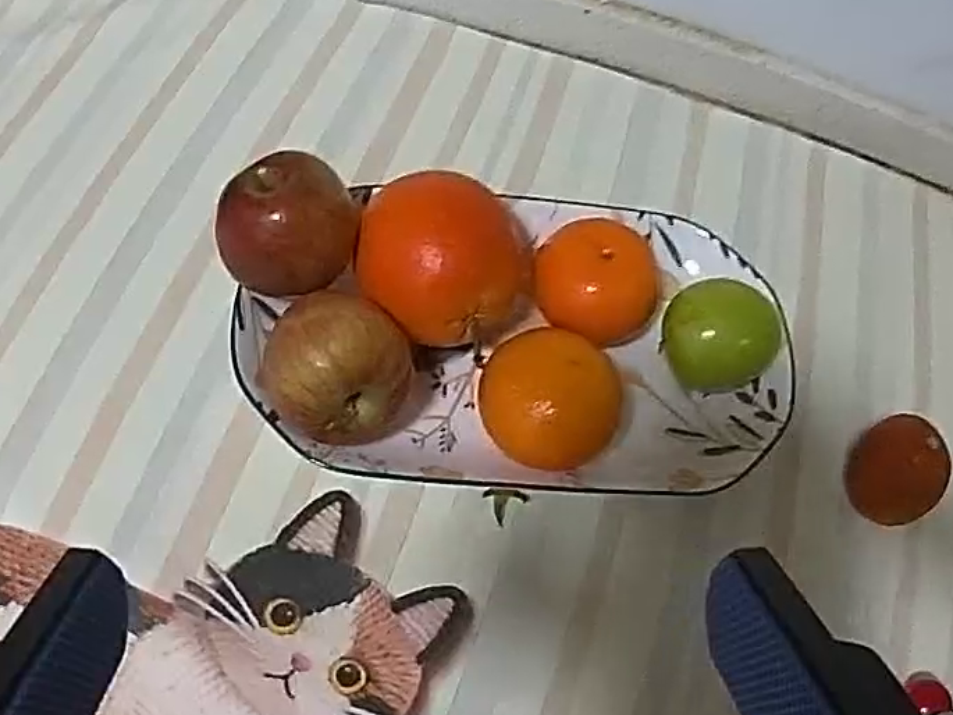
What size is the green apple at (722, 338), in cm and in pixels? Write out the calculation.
Actual span ≈ 5.4 cm
Endpoints: (713, 277), (730, 391)
Apparent span = sqrt((730 - 713)^2 + (391 - 277)^2) = 115 px
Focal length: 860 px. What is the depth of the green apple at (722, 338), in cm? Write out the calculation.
Depth = focal length * actual span / apparent span = 860 * 5.4 / 115 = 40.4 cm
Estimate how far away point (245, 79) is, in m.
0.507
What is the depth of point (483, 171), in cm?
48.1
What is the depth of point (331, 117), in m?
0.494
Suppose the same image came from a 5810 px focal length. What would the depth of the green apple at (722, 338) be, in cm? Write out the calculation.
Depth = focal length * actual span / apparent span = 5810 * 5.4 / 115 = 272.8 cm
